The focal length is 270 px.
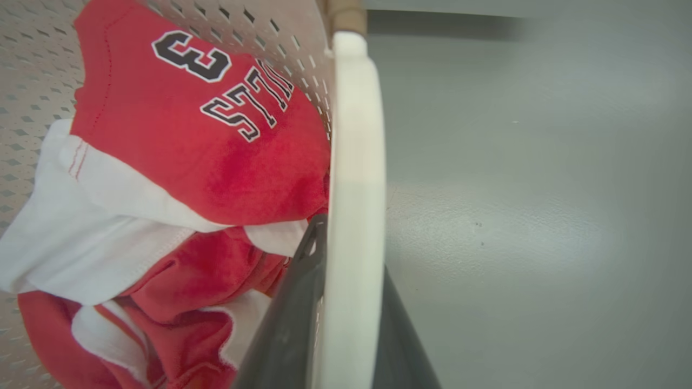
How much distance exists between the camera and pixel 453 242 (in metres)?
0.195

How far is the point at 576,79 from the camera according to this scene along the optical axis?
18.7 centimetres

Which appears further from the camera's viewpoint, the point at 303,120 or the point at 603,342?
the point at 603,342

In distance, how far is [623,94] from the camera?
7.18 inches

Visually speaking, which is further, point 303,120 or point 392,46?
point 392,46

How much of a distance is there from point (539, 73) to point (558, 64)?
0.016 m

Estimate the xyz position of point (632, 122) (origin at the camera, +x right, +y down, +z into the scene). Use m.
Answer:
(0.206, -0.067, 0.181)

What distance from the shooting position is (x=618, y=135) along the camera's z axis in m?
0.182

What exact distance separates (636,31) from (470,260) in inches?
8.37

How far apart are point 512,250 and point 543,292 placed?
3.6 cm

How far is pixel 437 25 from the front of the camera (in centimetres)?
20.1

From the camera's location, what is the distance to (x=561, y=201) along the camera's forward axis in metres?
0.186

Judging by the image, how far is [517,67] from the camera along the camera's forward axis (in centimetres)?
19.3

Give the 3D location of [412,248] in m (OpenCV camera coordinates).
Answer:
(0.049, 0.025, 0.200)

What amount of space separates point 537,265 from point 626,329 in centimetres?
7.6

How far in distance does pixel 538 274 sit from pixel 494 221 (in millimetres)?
48

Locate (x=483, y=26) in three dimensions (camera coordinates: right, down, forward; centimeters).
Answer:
(10.4, -14.4, 19.8)

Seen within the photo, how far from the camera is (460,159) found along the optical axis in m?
0.197

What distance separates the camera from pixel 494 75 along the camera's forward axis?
19.5 centimetres

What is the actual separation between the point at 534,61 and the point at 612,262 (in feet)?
0.507
